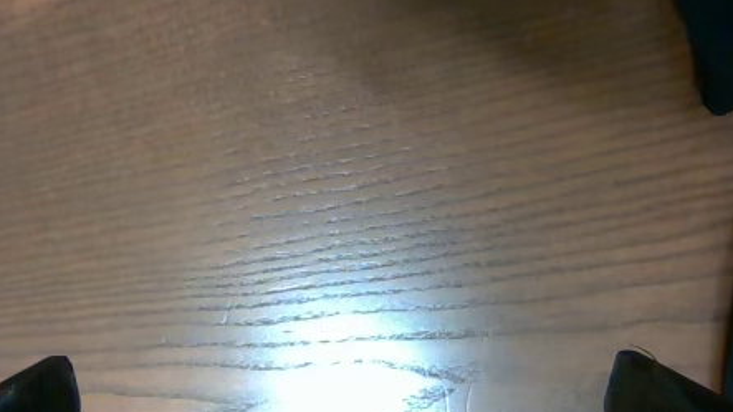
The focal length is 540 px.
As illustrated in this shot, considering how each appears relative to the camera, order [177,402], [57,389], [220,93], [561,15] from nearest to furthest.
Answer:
1. [57,389]
2. [561,15]
3. [220,93]
4. [177,402]

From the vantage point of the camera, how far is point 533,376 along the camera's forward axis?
20.6 centimetres

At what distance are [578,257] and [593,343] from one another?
0.108 ft

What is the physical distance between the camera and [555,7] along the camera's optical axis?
185mm

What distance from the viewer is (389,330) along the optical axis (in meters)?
0.212

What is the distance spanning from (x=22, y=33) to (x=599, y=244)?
244 millimetres

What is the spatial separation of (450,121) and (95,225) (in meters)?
0.155

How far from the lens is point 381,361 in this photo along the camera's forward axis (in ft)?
0.703

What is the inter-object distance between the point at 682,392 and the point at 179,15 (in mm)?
200

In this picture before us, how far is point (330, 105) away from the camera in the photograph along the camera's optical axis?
0.660ft

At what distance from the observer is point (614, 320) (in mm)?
198

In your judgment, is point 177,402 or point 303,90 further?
point 177,402

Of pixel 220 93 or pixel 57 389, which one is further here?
pixel 220 93

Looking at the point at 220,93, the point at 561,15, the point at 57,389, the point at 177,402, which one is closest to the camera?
the point at 57,389

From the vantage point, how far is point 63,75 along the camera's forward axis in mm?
216

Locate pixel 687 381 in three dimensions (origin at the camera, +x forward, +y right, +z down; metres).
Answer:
(0.081, 0.047, 0.026)

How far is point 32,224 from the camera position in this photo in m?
0.229

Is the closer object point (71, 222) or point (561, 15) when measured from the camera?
point (561, 15)

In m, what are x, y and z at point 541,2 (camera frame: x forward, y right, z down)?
(0.185, 0.060, -0.069)

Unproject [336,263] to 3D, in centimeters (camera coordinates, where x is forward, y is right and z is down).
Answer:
(21.1, -1.2, 2.3)

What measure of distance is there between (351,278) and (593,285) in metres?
0.088

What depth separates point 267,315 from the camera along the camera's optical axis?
0.219 meters

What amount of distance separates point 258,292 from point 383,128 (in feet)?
0.272
